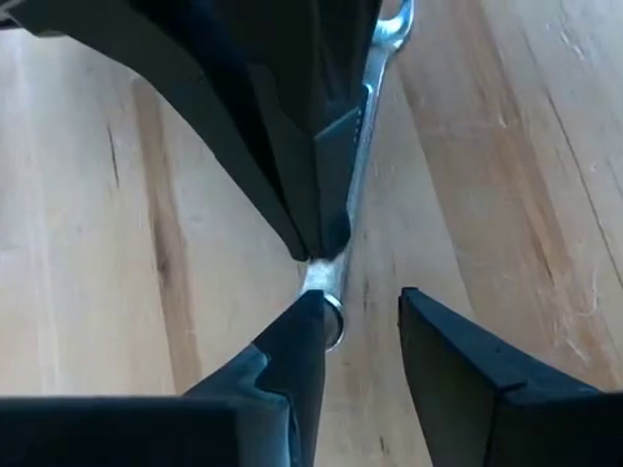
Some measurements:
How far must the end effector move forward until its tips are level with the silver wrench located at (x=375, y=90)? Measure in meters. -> ~0.038 m
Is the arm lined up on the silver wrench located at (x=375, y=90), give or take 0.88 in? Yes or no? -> No
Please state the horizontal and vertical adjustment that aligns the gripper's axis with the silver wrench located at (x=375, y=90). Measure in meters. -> Right by 0.005 m, up by 0.053 m
